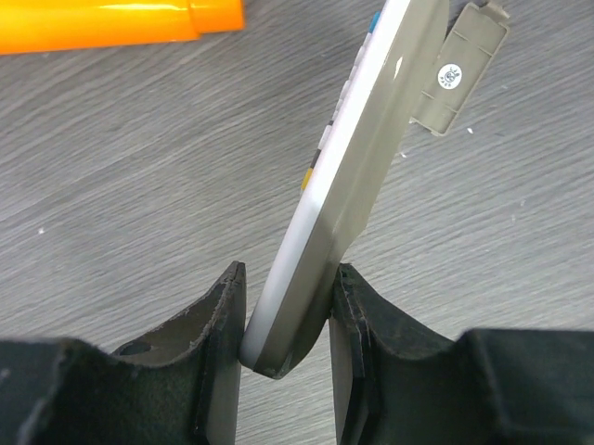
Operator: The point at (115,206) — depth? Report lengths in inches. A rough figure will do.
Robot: About 9 inches
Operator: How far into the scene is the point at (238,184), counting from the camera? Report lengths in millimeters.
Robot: About 212 millimeters
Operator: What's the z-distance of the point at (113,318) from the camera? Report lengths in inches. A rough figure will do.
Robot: About 10 inches
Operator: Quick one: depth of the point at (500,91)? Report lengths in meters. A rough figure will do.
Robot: About 0.19 meters
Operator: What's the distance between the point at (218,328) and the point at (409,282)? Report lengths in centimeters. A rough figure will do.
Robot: About 16 centimeters
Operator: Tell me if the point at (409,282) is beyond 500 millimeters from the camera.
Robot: Nope
